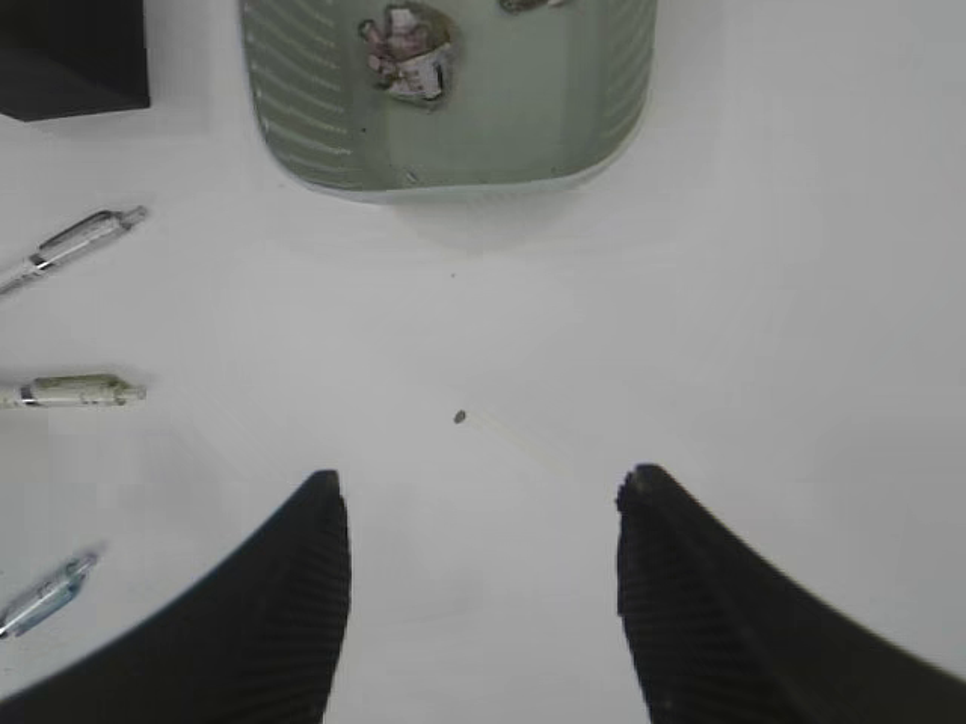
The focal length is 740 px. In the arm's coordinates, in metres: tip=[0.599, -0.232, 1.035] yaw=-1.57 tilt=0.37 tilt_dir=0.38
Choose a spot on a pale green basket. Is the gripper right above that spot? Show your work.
Pale green basket: at (455, 122)
Spot straight below the gripper: (539, 345)
Offset right in the picture ≈ -0.042 m
Offset up in the picture ≈ 0.109 m
Picture right, in the arm's axes = (cos(yaw), sin(yaw)) = (cos(-1.57), sin(-1.57)) = (0.001, -1.000)
Picture up, in the arm's axes = (-sin(yaw), cos(yaw)) = (1.000, 0.001)
Move = offset right × picture right + offset up × picture up = -0.042 × (0.001, -1.000) + 0.109 × (1.000, 0.001) = (0.109, 0.042) m
New position = tip + move = (0.599, -0.232) + (0.109, 0.042) = (0.708, -0.190) m
Length of the move = √(0.109² + 0.042²) = 0.117 m
Lined up (within 0.02 m)? 0.117 ≥ 0.02, so no
